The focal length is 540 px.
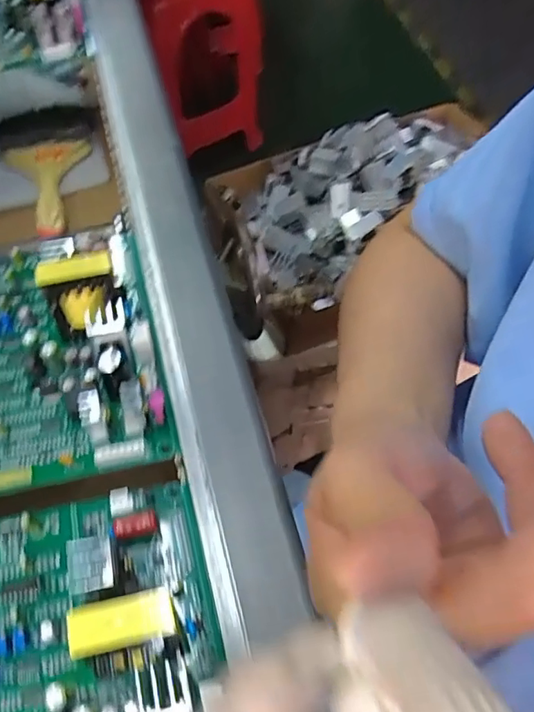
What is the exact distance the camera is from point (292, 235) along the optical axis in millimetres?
691

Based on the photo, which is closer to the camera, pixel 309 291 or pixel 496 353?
pixel 496 353

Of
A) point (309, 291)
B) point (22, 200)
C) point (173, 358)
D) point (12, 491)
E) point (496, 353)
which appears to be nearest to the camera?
point (496, 353)

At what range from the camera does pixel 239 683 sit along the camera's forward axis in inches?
4.37

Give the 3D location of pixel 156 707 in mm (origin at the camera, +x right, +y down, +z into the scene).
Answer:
(-43, 136, 186)

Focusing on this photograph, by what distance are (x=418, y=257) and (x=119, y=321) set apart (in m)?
0.173

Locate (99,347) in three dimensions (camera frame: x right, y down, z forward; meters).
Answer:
(-0.096, -0.003, 0.296)

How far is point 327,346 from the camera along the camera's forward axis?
652 mm

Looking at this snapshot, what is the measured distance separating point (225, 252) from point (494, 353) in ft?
0.935

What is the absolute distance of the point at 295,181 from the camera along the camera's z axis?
703 mm

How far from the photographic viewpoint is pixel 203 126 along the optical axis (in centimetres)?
159.0

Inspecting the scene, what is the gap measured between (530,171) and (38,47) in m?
0.474

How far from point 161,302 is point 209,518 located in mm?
145

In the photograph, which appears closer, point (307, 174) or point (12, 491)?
point (12, 491)

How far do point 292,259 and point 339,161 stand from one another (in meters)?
0.119

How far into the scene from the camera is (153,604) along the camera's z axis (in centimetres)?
19.8

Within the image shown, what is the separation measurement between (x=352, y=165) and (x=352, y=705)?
0.636m

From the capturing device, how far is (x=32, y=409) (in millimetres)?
302

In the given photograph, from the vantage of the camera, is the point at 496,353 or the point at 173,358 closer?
the point at 496,353

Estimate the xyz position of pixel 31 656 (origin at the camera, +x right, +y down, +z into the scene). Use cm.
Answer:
(-11.1, 14.1, 22.2)

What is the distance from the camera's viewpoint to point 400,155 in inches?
26.12

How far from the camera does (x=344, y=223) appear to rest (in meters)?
0.642

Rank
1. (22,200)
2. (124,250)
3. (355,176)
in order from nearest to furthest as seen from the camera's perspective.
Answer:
(124,250), (22,200), (355,176)
